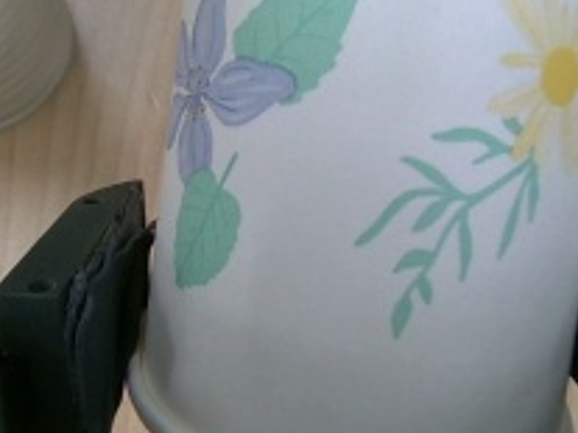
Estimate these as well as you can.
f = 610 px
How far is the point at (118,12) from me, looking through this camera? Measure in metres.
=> 0.21 metres
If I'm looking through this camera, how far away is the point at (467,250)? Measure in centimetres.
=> 6 centimetres
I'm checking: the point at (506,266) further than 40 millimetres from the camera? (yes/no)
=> Yes
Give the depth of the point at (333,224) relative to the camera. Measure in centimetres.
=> 6 centimetres
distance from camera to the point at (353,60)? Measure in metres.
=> 0.06 metres
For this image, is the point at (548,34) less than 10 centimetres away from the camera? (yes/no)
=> Yes
